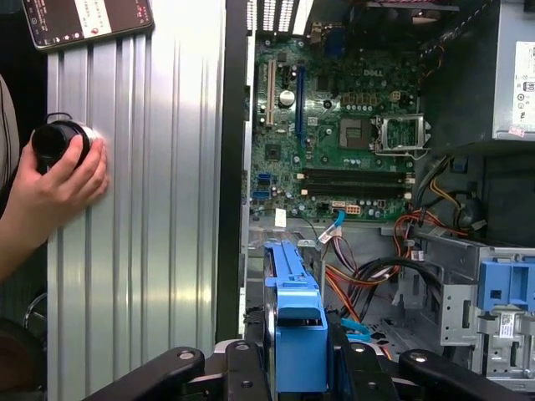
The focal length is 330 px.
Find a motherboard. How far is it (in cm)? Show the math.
Location: (323, 95)
Edges: (329, 216), (339, 46)
Span in the image = √((339 - 329)² + (216 - 46)²) = 170 px
Real span ≈ 23.0 cm
Distance from the camera = focal length × real span / span in the image = 330 × 23.0 / 170 = 44.6 cm
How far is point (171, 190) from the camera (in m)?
0.467
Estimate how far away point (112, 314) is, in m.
0.469
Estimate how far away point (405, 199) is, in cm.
46.1
